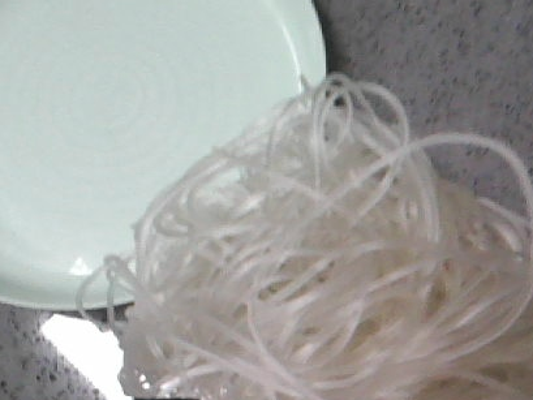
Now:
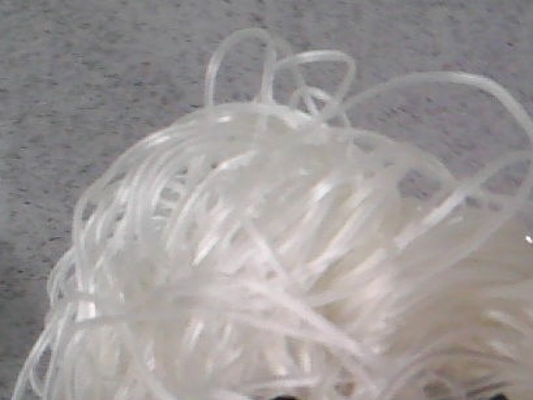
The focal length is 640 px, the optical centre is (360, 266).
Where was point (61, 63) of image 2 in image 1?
out of view
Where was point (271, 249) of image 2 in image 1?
moved
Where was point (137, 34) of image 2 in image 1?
out of view
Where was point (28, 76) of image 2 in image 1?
out of view
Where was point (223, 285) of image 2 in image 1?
moved
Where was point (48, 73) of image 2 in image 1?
out of view
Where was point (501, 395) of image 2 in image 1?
on the gripper
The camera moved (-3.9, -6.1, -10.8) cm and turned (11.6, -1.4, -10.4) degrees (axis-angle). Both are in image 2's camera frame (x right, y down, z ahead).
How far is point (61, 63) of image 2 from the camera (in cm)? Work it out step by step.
In image 1: out of view, so can't triangulate
Depth ≈ 46.2 cm
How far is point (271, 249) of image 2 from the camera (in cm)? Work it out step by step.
In image 1: it moved, so can't triangulate
Depth ≈ 11.6 cm
